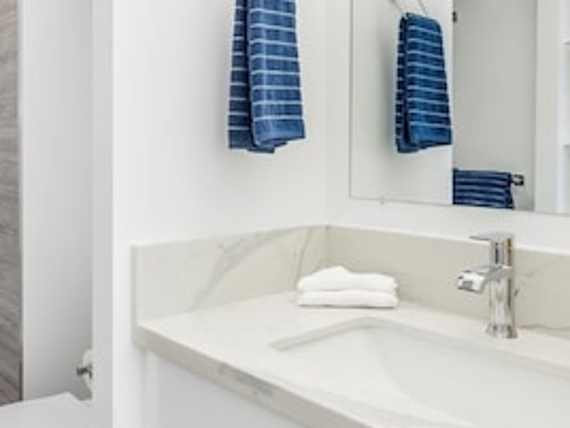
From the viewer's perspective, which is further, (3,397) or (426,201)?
(3,397)

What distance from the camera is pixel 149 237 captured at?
3.84 ft

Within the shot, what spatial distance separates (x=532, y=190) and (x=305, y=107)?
0.52 meters

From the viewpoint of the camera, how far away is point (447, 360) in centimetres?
118

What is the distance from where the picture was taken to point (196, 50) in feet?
4.07

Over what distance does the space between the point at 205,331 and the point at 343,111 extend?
674 millimetres

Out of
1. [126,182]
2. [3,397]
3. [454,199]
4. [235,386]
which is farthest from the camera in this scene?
[3,397]

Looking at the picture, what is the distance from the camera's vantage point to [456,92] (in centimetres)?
137

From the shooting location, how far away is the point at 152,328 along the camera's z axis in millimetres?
1117

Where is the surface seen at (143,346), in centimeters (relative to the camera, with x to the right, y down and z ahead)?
(-28, 26, 114)

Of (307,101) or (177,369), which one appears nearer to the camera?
(177,369)

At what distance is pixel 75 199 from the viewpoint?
2160 millimetres

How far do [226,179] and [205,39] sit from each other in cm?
30

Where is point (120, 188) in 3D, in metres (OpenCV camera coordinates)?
(-0.32, -0.05, 1.12)

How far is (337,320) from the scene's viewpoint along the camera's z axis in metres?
1.24

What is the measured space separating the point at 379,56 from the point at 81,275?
1.37m

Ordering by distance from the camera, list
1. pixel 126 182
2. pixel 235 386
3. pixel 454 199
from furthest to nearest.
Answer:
1. pixel 454 199
2. pixel 126 182
3. pixel 235 386

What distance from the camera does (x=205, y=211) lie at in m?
1.27

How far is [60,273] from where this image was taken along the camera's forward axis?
2138 mm

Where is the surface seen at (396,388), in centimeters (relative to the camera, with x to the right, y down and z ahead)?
(19, 32, 117)

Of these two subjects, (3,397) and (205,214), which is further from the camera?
(3,397)

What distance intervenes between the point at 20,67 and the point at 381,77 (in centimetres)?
128

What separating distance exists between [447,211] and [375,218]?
0.53 ft
